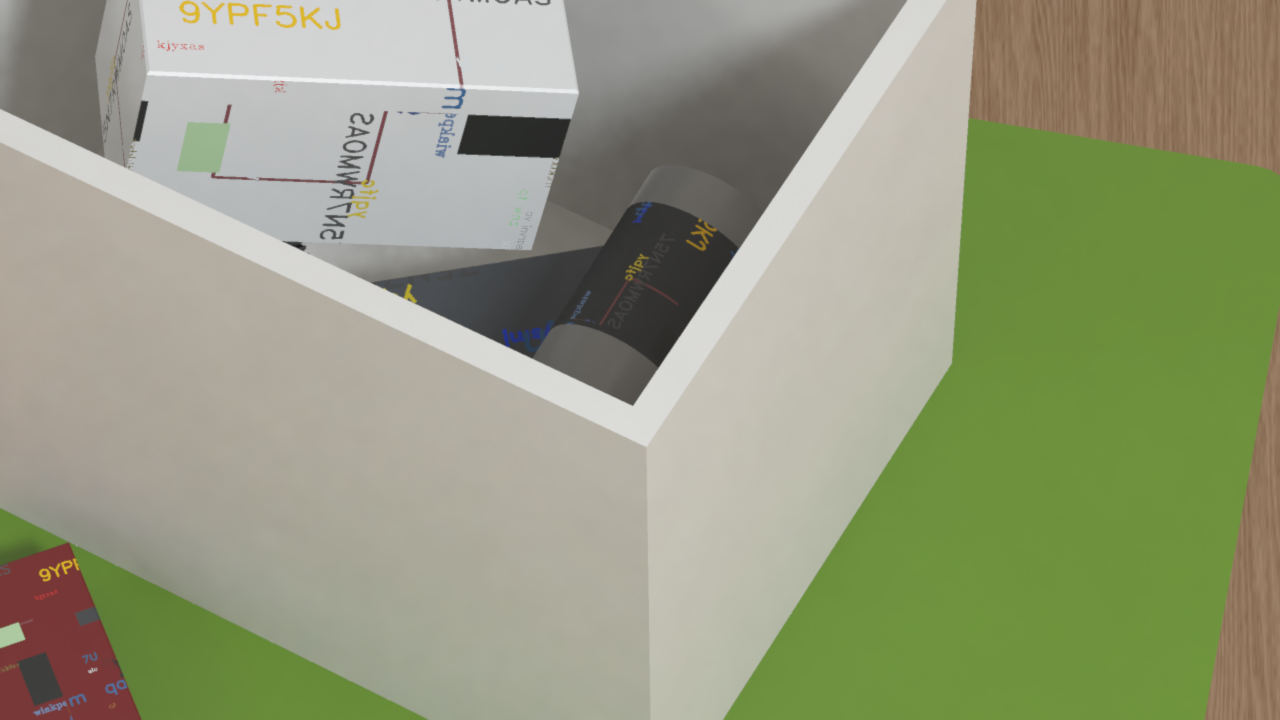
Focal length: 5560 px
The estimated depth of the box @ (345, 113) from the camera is 1.66 m.
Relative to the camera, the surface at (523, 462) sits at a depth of 1.59 m.
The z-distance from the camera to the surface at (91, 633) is 1.74 m.
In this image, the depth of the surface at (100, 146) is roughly 1.88 m.
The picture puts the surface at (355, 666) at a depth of 1.75 m.
